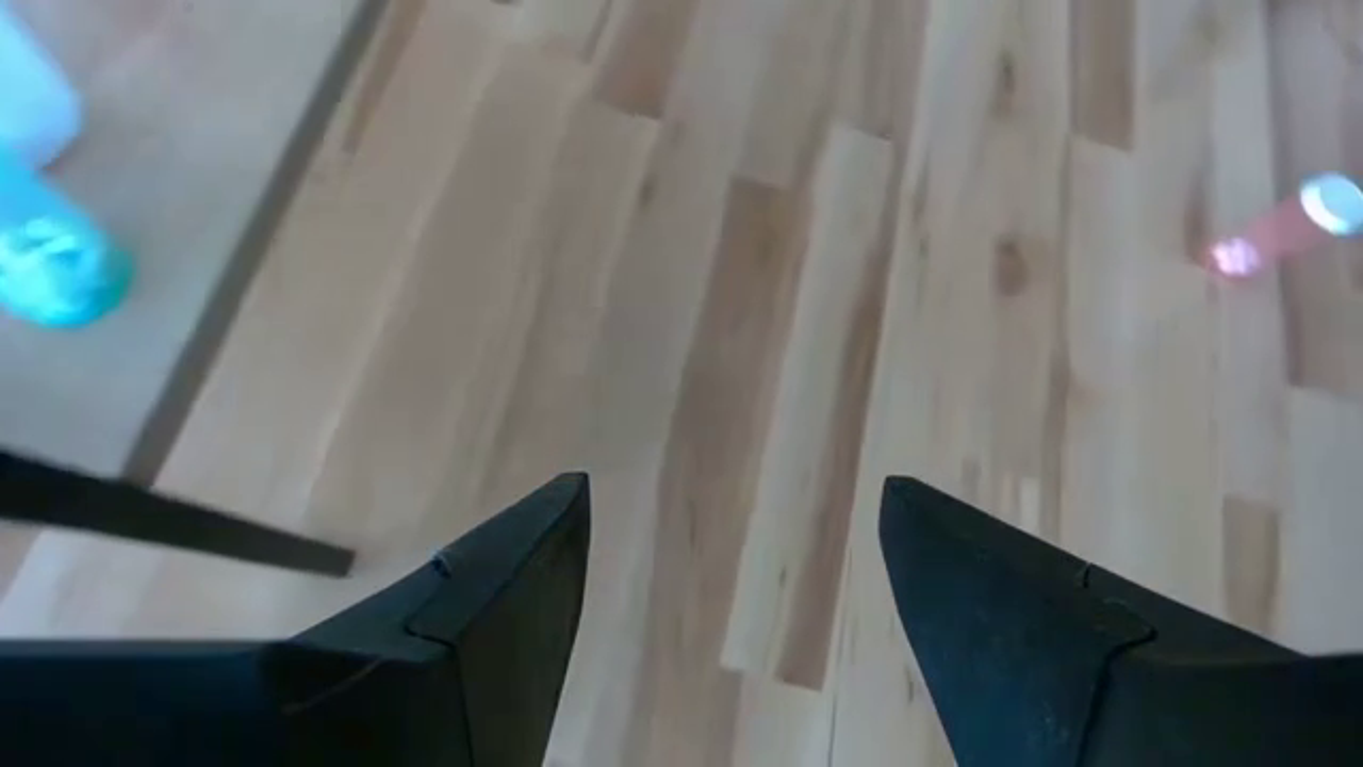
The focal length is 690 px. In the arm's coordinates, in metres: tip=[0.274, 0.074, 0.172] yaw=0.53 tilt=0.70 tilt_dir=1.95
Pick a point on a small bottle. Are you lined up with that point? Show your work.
Small bottle: at (64, 267)
Going straight down, the gripper lands at: (655, 586)
Gap right in the picture ≈ -0.130 m
Gap up in the picture ≈ 0.049 m
Picture right, in the arm's axes = (cos(yaw), sin(yaw)) = (cos(0.53), sin(0.53)) = (0.863, 0.506)
Picture up, in the arm's axes = (-sin(yaw), cos(yaw)) = (-0.506, 0.863)
Move = gap right * picture right + gap up * picture up = -0.130 * (0.863, 0.506) + 0.049 * (-0.506, 0.863) = (-0.137, -0.023) m
Target = tip + move = (0.274, 0.074) + (-0.137, -0.023) = (0.137, 0.051) m
Length of the move = sqrt((-0.137)^2 + (-0.023)^2) = 0.139 m
Lined up (within 0.02 m)? 0.139 >= 0.02, so no
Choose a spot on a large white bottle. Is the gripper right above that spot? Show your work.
Large white bottle: at (39, 103)
Going straight down, the gripper lands at: (655, 586)
Gap right in the picture ≈ -0.145 m
Gap up in the picture ≈ 0.087 m
Picture right, in the arm's axes = (cos(yaw), sin(yaw)) = (cos(0.53), sin(0.53)) = (0.863, 0.506)
Picture up, in the arm's axes = (-sin(yaw), cos(yaw)) = (-0.506, 0.863)
Move = gap right * picture right + gap up * picture up = -0.145 * (0.863, 0.506) + 0.087 * (-0.506, 0.863) = (-0.169, 0.002) m
Target = tip + move = (0.274, 0.074) + (-0.169, 0.002) = (0.105, 0.076) m
Length of the move = sqrt((-0.169)^2 + 0.002^2) = 0.169 m
Lined up (within 0.02 m)? 0.169 >= 0.02, so no
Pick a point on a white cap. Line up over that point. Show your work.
White cap: at (1323, 203)
Going straight down, the gripper lands at: (655, 586)
Gap right in the picture ≈ 0.305 m
Gap up in the picture ≈ 0.169 m
Picture right, in the arm's axes = (cos(yaw), sin(yaw)) = (cos(0.53), sin(0.53)) = (0.863, 0.506)
Picture up, in the arm's axes = (-sin(yaw), cos(yaw)) = (-0.506, 0.863)
Move = gap right * picture right + gap up * picture up = 0.305 * (0.863, 0.506) + 0.169 * (-0.506, 0.863) = (0.178, 0.300) m
Target = tip + move = (0.274, 0.074) + (0.178, 0.300) = (0.452, 0.374) m
Length of the move = sqrt(0.178^2 + 0.300^2) = 0.349 m
Lined up before moving (within 0.02 m)? 0.349 >= 0.02, so no
